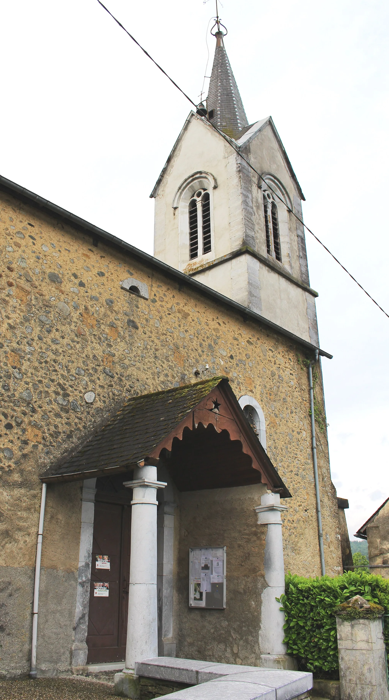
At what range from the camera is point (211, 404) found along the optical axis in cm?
630

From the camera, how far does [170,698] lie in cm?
361

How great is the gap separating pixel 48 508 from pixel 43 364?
1.68 meters

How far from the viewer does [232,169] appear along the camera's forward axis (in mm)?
15586

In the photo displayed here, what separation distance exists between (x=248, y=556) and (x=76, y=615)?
2.10m

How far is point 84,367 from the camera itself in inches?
287

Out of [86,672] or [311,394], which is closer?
[86,672]

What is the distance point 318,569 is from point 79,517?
597cm

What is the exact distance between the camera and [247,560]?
267 inches

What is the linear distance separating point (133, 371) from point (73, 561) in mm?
2697

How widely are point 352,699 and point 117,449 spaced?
3271 mm

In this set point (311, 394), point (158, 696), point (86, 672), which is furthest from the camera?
point (311, 394)

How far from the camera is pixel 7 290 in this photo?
6.65m

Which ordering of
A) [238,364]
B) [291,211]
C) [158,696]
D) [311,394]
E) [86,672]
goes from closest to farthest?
[158,696], [86,672], [238,364], [311,394], [291,211]

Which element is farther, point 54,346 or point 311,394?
point 311,394

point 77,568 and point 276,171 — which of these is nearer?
point 77,568

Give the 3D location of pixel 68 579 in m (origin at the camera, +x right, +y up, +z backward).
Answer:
(-1.42, -2.58, -6.30)

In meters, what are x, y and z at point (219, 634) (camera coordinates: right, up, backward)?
(0.30, -3.50, -6.88)

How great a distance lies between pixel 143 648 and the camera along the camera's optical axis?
5145 mm

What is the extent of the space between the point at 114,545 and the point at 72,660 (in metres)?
1.42

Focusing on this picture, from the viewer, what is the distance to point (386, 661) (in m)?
5.31

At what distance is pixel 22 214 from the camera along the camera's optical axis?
714 cm

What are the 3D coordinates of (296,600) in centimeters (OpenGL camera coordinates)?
(113, -278, -620)
